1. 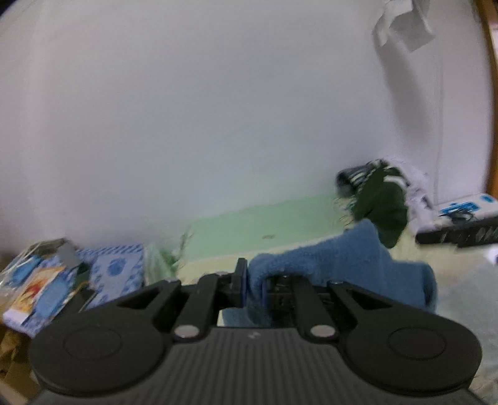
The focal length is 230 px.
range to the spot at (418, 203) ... 57.2cm
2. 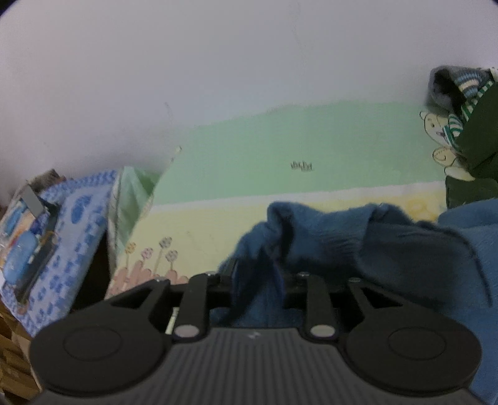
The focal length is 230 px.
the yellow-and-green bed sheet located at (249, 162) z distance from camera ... 34.8cm
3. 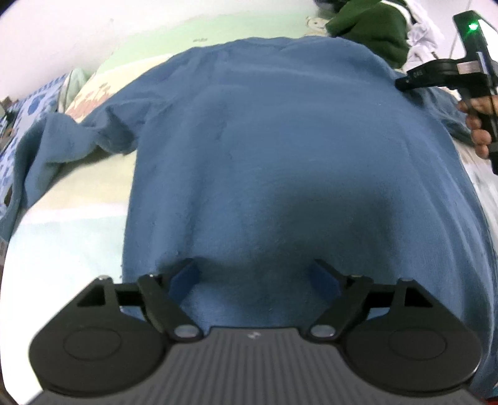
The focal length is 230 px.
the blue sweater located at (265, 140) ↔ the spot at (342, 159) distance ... 7.1cm
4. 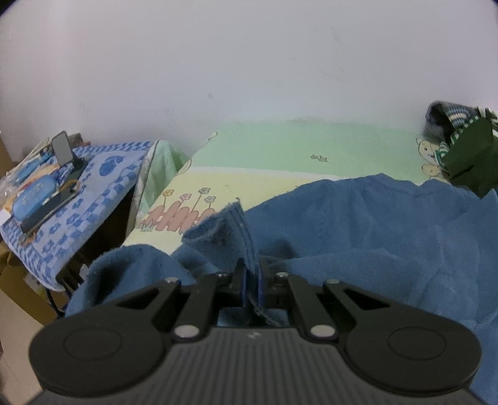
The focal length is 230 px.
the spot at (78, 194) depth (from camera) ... 39.5cm
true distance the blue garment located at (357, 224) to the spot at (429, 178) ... 22.9cm
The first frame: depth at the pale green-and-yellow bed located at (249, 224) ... 71.5cm
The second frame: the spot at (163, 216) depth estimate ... 31.0cm
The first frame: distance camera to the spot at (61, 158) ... 60.1cm
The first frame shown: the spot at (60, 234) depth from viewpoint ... 70.8cm
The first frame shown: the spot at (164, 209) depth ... 74.2cm
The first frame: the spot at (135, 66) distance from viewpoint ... 54.1cm
